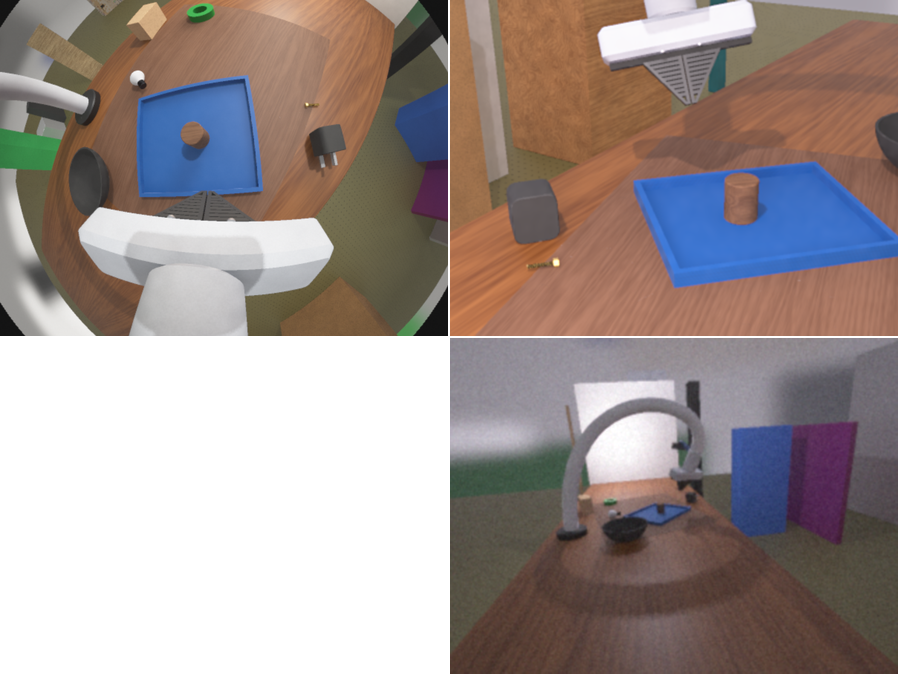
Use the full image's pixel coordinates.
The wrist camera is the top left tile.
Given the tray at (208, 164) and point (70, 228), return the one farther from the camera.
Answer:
point (70, 228)
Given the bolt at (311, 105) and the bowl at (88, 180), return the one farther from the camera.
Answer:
the bowl
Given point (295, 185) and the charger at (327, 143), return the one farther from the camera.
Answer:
point (295, 185)
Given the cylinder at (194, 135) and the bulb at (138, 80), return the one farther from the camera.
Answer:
the bulb
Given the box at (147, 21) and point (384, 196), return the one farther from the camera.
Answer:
point (384, 196)
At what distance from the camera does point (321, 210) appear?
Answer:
roughly 80.8 cm
